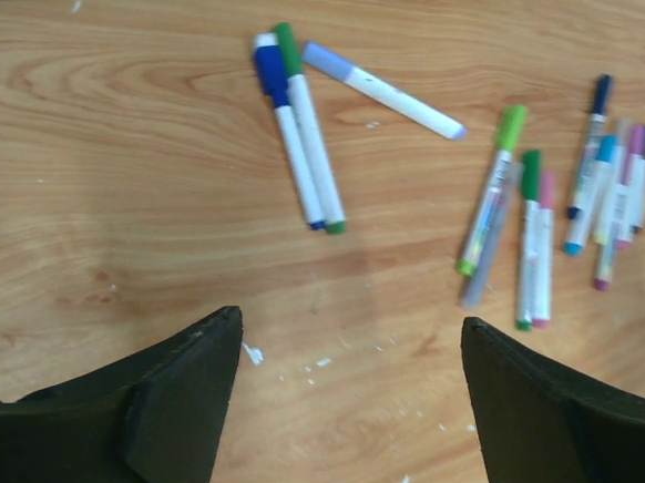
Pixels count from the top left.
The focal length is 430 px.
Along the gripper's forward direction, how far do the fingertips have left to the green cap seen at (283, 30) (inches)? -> approx. 7.0 inches
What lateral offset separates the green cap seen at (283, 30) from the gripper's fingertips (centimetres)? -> 4.3 centimetres to the left
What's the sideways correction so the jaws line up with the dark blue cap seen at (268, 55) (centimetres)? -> 4.9 centimetres to the left
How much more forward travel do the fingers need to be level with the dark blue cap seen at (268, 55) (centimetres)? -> approx. 15.9 centimetres
